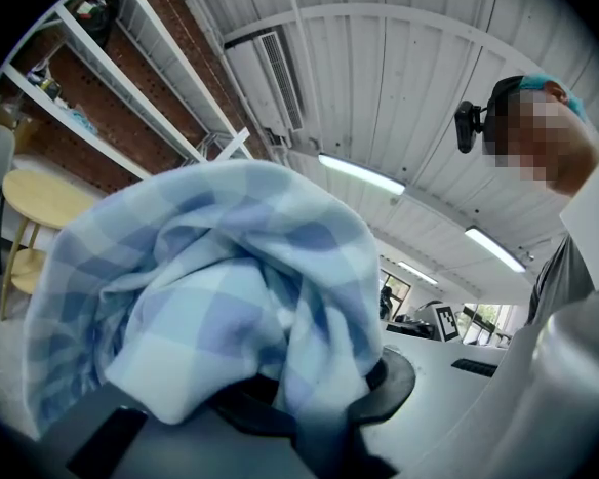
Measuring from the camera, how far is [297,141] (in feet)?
8.227

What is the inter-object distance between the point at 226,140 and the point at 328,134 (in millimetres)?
1421

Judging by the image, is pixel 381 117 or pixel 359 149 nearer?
pixel 381 117

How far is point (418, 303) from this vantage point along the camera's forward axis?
439.8 cm

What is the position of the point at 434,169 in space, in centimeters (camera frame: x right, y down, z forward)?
(164.4, -87.3, 144.9)

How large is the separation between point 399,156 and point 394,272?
14.716 feet

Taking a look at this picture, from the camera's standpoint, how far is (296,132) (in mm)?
2334

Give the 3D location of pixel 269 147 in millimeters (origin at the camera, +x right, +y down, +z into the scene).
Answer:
(-537, -1636, 2502)

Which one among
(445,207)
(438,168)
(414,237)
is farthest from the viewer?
(414,237)

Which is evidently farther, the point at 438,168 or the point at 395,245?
the point at 395,245

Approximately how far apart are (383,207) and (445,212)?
1.272 m

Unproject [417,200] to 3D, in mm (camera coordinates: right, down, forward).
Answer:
(1603, -542, 1773)

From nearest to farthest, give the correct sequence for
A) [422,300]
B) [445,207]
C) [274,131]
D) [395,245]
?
[445,207] → [274,131] → [395,245] → [422,300]

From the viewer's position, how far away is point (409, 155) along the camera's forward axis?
5.059 ft

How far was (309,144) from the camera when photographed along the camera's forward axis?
2443mm

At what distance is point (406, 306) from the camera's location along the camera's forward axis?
446.9cm

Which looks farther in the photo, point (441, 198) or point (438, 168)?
point (441, 198)

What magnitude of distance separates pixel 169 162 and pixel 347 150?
2398 millimetres

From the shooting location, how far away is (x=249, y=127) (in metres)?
2.109

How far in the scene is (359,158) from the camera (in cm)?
211.1

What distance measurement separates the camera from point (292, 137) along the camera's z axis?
2.495 metres

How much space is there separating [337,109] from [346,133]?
1.209ft

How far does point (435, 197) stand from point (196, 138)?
3.287 m
